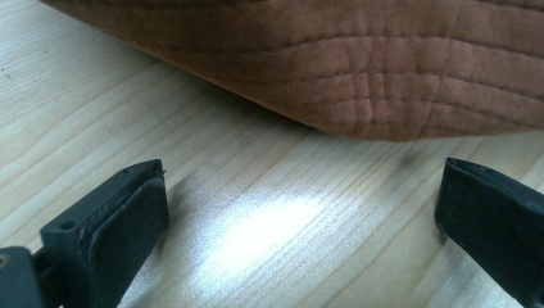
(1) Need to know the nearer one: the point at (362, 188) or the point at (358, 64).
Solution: the point at (358, 64)
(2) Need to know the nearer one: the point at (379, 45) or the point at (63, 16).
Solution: the point at (379, 45)
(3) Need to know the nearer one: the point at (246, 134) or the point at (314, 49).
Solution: the point at (314, 49)
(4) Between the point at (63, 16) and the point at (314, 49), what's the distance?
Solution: 14.8 centimeters
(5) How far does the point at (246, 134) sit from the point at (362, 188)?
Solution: 5.1 centimeters
